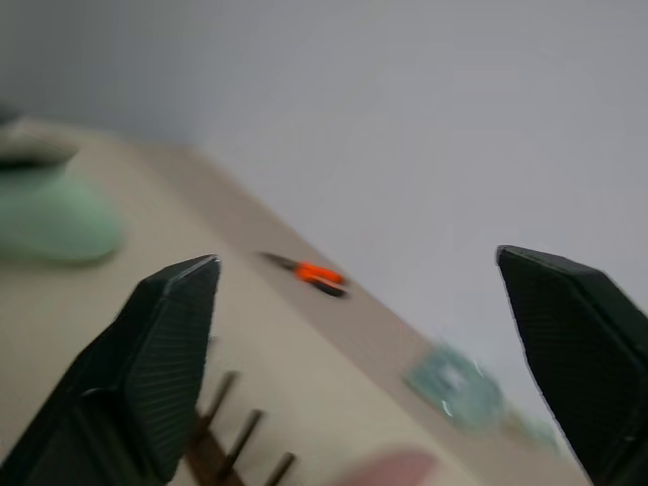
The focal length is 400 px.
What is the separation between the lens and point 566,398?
0.074 meters

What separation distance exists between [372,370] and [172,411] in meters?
0.470

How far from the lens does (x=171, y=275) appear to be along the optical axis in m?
0.077

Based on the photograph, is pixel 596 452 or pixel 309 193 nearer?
pixel 596 452

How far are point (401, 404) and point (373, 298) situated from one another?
0.757 feet

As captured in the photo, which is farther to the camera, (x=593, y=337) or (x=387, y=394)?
(x=387, y=394)

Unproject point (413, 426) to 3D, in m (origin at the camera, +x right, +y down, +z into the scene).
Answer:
(0.106, 0.207, 0.450)

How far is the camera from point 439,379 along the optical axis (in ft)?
1.773

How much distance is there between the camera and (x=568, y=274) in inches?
2.91

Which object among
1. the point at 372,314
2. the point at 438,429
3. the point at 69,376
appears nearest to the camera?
the point at 69,376

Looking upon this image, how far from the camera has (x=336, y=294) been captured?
0.650 m

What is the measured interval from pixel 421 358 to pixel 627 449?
1.732 ft

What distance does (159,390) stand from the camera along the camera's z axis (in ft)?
0.219

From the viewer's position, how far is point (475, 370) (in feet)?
1.895

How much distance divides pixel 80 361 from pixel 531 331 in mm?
86

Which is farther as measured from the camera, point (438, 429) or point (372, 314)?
point (372, 314)

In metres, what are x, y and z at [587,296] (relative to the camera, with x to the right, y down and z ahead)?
(0.047, 0.009, 0.069)

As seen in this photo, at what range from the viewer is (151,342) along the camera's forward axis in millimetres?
64

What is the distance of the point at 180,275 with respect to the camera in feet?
0.258

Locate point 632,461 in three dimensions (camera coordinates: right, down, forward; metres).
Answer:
(0.049, 0.034, 0.063)

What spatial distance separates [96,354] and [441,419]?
49.4 cm

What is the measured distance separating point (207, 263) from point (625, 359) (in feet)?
0.267

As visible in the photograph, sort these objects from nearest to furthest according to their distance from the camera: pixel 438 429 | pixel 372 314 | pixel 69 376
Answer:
1. pixel 69 376
2. pixel 438 429
3. pixel 372 314
